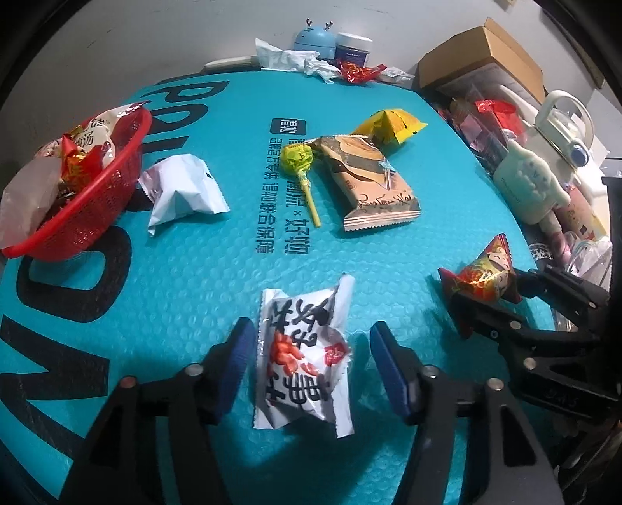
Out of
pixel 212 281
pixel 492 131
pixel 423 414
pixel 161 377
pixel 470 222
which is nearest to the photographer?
pixel 423 414

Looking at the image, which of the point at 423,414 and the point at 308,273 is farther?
the point at 308,273

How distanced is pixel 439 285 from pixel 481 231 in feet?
0.29

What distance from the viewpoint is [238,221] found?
0.513 feet

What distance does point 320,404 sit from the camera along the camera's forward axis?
90 millimetres

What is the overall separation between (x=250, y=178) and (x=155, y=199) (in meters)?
0.08

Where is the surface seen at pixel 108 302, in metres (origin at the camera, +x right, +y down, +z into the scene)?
(-0.132, 0.026, 0.114)

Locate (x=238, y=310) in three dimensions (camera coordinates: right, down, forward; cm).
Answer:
(-3.9, 2.7, 12.7)

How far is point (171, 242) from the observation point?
0.466 feet

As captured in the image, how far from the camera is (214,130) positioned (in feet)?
0.70

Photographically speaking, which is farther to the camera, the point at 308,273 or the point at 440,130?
the point at 440,130

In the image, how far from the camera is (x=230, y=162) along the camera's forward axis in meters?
0.19

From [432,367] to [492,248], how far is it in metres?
0.11

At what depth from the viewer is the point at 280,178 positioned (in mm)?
183

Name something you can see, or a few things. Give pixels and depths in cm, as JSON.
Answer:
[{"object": "plain white pouch", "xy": [183, 190], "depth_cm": 12.8}, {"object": "white packet", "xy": [303, 361], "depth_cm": 9.5}]

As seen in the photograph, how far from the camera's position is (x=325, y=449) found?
3.71 inches

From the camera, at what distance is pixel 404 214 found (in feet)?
0.54

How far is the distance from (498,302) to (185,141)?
322mm
